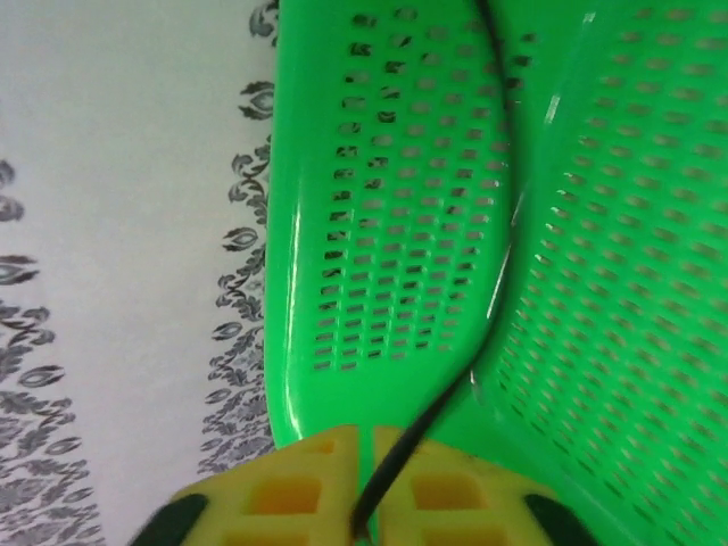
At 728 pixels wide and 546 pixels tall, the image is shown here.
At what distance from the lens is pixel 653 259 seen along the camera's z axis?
0.143 metres

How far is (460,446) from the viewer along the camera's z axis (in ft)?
0.639

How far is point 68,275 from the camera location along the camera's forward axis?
0.504 feet

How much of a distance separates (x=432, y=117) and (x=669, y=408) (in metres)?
0.125

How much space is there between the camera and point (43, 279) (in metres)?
0.150

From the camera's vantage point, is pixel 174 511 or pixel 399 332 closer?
pixel 174 511

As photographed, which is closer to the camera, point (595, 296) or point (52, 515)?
point (595, 296)

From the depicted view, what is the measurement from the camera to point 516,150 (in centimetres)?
16.4

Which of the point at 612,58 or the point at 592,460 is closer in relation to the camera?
the point at 612,58

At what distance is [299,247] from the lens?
15.2cm

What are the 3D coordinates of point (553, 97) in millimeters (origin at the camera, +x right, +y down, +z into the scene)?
(66, -63, 155)

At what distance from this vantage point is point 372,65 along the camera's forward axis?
0.130 meters

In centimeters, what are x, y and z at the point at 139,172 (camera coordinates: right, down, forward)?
(-7.2, -3.4, 14.2)

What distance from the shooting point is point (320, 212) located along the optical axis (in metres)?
0.148

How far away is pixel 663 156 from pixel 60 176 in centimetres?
18.1

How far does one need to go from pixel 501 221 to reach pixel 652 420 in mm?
88

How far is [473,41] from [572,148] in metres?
0.052

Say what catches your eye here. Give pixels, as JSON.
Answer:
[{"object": "black cable", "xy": [501, 286]}]
